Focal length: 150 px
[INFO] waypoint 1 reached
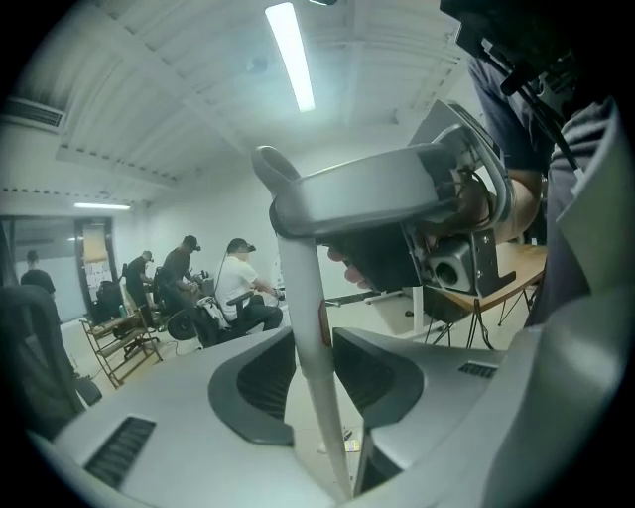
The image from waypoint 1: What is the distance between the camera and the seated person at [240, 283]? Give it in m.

About 1.26 meters.

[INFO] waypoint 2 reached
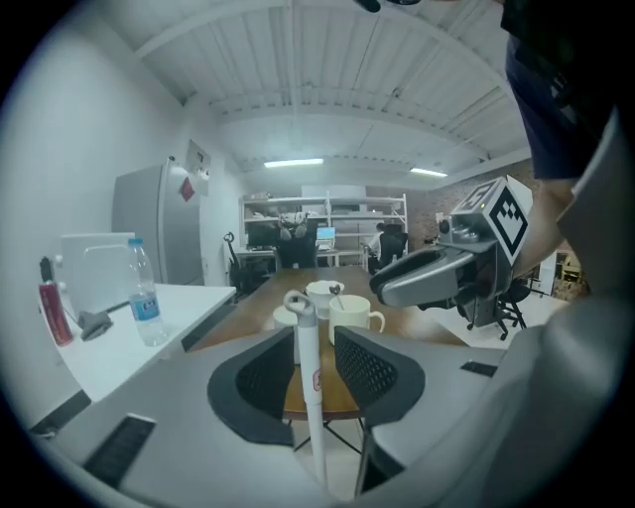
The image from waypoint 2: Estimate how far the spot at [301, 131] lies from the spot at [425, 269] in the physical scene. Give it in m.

Just about 3.16 meters.

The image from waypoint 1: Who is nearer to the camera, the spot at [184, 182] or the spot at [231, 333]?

the spot at [231, 333]

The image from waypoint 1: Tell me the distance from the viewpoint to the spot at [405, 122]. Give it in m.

The camera is 1.75 meters from the spot at [405, 122].

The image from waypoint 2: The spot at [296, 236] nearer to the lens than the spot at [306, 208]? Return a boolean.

true

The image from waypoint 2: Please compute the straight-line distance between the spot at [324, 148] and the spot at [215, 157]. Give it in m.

2.26 meters

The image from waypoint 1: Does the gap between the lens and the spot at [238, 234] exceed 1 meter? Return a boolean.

true

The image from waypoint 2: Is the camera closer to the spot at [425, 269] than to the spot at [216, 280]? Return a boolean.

true

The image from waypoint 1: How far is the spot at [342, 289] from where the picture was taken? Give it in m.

2.20 meters, roughly.

